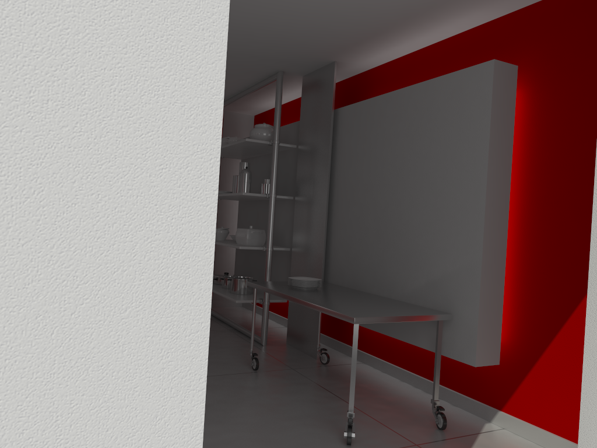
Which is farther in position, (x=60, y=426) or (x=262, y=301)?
(x=262, y=301)

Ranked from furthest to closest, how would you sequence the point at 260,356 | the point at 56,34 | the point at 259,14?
the point at 260,356, the point at 259,14, the point at 56,34

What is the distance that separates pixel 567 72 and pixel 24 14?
2.99 metres

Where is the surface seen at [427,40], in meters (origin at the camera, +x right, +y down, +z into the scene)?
(0.97, -1.37, 3.87)

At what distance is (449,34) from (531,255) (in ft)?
5.61

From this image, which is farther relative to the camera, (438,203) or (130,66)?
(438,203)

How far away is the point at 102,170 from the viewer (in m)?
0.72

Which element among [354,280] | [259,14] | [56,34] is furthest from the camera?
[354,280]

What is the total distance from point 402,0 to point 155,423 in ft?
10.2

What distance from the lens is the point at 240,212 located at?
21.3ft

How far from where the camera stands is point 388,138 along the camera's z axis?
387 centimetres

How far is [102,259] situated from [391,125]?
3.36m

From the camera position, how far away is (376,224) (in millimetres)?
3949

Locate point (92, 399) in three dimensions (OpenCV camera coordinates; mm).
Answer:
(-290, 247, 727)

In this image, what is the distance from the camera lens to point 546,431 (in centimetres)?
292

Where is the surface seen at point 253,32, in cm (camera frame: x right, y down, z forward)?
(-34, -145, 392)

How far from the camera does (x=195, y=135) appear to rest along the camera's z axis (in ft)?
2.57

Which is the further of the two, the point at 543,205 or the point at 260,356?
the point at 260,356

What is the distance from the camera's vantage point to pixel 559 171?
2940 millimetres

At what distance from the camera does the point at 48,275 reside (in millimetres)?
697

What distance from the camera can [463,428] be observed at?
3121mm

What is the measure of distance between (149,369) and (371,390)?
10.6ft

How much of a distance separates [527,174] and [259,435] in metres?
2.19
